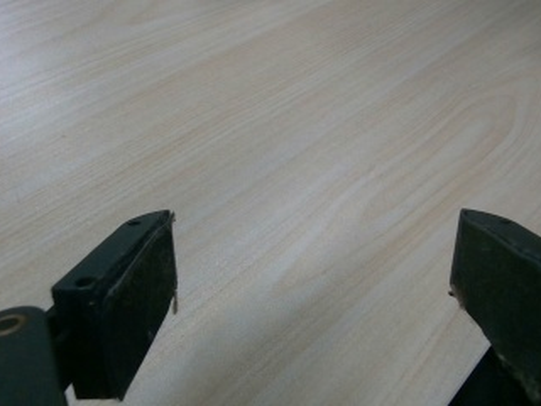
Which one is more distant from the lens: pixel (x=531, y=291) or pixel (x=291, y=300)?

Pixel (x=291, y=300)

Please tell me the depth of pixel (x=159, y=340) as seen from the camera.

12.7 centimetres

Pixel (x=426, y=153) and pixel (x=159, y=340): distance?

14.7 centimetres

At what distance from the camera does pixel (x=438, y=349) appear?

13.0 centimetres

